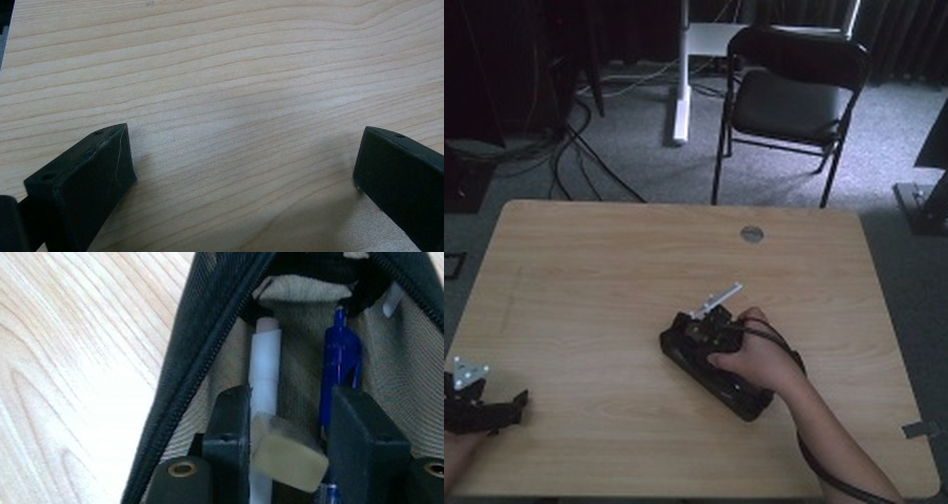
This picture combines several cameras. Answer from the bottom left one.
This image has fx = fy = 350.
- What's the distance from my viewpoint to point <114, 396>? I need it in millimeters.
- 168 millimeters
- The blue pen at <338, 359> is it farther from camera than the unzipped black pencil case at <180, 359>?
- yes
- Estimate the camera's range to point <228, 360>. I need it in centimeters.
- 16.1 centimeters
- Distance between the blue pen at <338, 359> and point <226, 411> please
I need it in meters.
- 0.069 meters
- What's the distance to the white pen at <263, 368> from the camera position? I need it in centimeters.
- 14.0 centimeters
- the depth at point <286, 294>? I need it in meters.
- 0.161 meters
